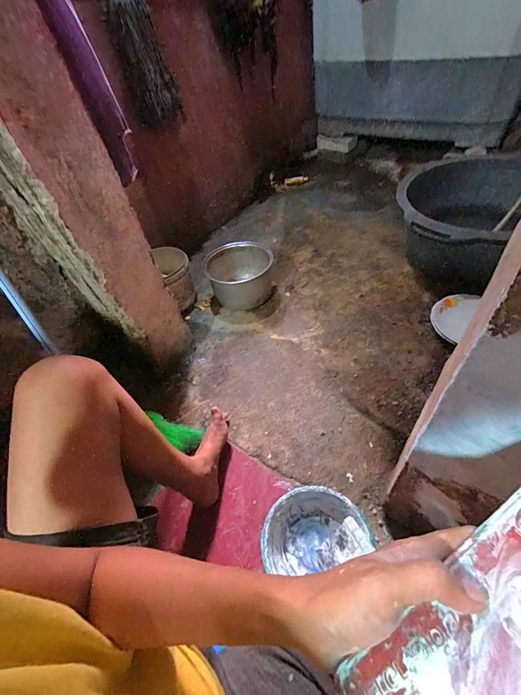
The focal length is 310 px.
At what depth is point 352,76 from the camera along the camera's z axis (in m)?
1.222

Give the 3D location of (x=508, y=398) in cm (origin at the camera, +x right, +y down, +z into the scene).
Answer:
(18.3, 3.8, 23.1)

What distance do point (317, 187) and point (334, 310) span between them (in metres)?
0.780

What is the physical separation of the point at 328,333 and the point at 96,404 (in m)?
0.738

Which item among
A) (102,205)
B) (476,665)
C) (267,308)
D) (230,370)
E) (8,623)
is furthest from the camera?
(267,308)

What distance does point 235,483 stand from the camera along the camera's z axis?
0.727 meters

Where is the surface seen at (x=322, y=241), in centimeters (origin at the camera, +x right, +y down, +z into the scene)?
(27.1, -46.3, 137.1)

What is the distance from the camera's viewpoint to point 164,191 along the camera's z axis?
0.824m

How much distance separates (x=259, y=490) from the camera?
0.716 metres

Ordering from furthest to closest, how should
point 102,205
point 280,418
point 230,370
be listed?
point 230,370, point 280,418, point 102,205

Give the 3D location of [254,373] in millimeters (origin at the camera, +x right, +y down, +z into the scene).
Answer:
(-19, 77, 923)

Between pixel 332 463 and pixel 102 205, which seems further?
pixel 332 463

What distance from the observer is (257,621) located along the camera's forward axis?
8.28 inches

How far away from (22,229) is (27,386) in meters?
0.523

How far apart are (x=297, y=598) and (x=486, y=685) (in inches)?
3.83

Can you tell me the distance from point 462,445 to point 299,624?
0.224 meters

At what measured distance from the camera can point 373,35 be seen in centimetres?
110.4

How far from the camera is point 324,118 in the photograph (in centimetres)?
131.6

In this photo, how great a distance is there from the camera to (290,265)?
1.310 metres

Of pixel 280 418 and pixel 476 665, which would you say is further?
pixel 280 418

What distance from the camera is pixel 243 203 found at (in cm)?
155.2

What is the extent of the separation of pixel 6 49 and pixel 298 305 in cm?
88.8

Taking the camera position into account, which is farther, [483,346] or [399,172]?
[399,172]
